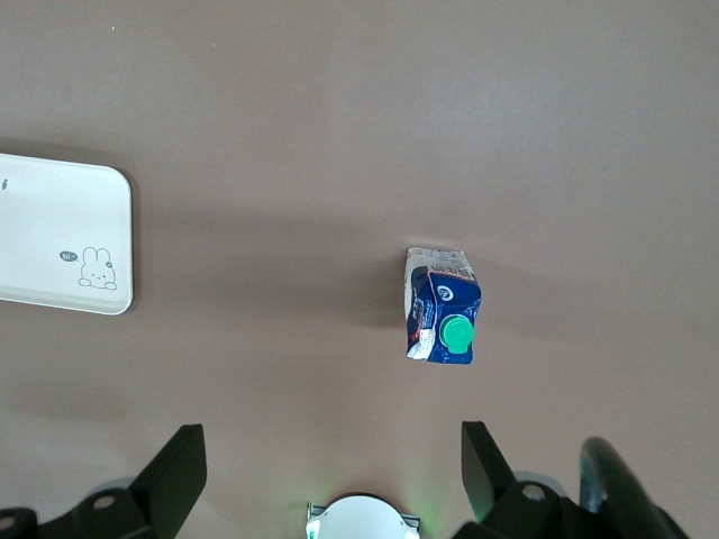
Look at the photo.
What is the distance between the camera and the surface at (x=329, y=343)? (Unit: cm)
64.7
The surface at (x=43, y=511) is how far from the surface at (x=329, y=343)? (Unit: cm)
63.7
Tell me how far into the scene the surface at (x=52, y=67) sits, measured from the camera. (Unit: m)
0.582
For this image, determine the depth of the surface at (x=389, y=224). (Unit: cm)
59.5
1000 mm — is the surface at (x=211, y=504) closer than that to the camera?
yep
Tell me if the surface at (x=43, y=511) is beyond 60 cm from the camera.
yep
